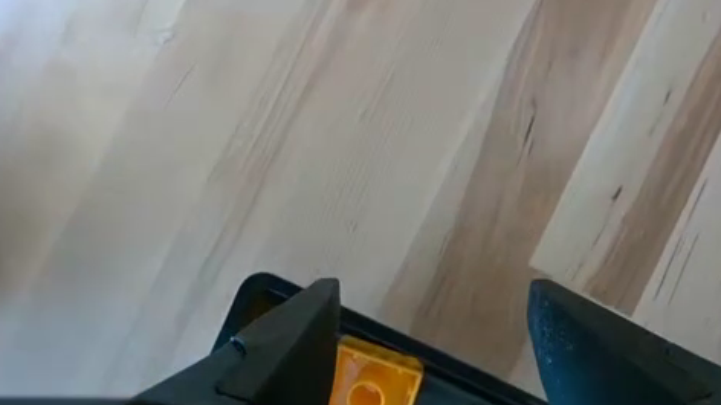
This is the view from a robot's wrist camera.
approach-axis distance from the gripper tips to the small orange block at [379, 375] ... 4.6 cm
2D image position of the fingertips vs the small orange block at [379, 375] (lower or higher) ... higher
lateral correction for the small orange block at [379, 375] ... left by 1.7 cm
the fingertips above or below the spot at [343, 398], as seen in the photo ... above
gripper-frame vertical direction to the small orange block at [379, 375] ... down
